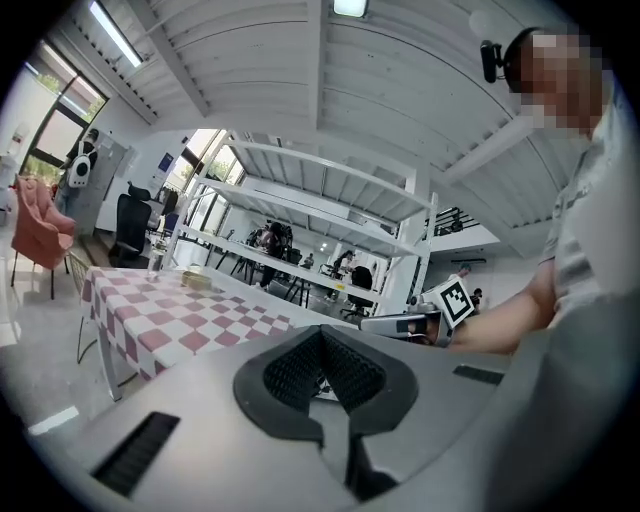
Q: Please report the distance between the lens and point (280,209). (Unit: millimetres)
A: Approximately 1253 millimetres.
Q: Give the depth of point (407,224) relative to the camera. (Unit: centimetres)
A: Close to 152 centimetres.
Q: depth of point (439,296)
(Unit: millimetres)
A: It's 196 millimetres away.
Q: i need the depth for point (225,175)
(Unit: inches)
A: Looks like 202 inches.
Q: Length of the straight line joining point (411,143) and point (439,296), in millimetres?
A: 2194 millimetres or so.
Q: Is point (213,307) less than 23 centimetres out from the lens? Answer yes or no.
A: No
